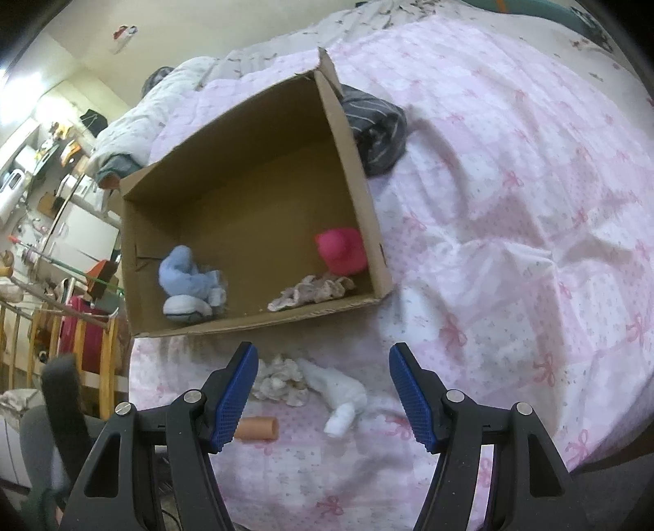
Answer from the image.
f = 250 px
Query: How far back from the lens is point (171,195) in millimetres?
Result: 278
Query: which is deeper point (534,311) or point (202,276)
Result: point (202,276)
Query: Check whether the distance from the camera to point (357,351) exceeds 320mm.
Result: no
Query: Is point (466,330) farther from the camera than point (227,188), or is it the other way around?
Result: point (227,188)
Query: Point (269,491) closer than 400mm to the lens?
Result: yes
